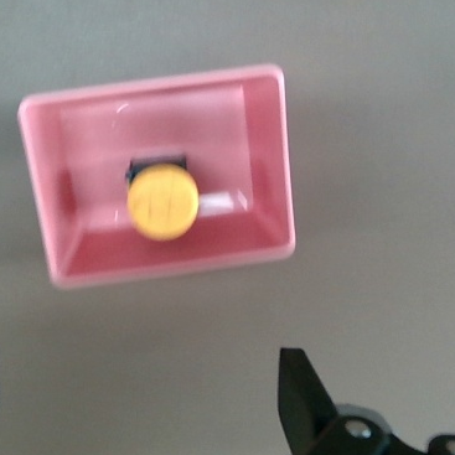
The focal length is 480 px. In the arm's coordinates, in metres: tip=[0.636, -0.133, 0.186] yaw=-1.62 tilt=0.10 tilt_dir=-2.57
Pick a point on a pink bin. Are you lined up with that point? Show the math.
Pink bin: pixel (222, 118)
Going straight down, the gripper lands at: (141, 219)
Error right in the image ≈ 0.057 m
Error up in the image ≈ 0.071 m
Image right, in the arm's axes = (cos(yaw), sin(yaw)) = (cos(-1.62), sin(-1.62)) = (-0.049, -0.999)
Image up, in the arm's axes = (-sin(yaw), cos(yaw)) = (0.999, -0.049)
Move = error right × image right + error up × image up = 0.057 × (-0.049, -0.999) + 0.071 × (0.999, -0.049) = (0.068, -0.060) m
Goal = tip + move = (0.636, -0.133) + (0.068, -0.060) = (0.704, -0.193) m
Distance to move = √(0.068² + (-0.060)²) = 0.091 m
Lined up (within 0.02 m)? 0.091 ≥ 0.02, so no
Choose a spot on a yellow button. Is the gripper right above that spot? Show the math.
Yellow button: pixel (164, 192)
Going straight down, the gripper lands at: (141, 219)
Error right in the image ≈ 0.013 m
Error up in the image ≈ 0.037 m
Image right, in the arm's axes = (cos(yaw), sin(yaw)) = (cos(-1.62), sin(-1.62)) = (-0.049, -0.999)
Image up, in the arm's axes = (-sin(yaw), cos(yaw)) = (0.999, -0.049)
Move = error right × image right + error up × image up = 0.013 × (-0.049, -0.999) + 0.037 × (0.999, -0.049) = (0.036, -0.015) m
Goal = tip + move = (0.636, -0.133) + (0.036, -0.015) = (0.672, -0.148) m
Distance to move = √(0.036² + (-0.015)²) = 0.039 m
Lined up (within 0.02 m)? 0.039 ≥ 0.02, so no
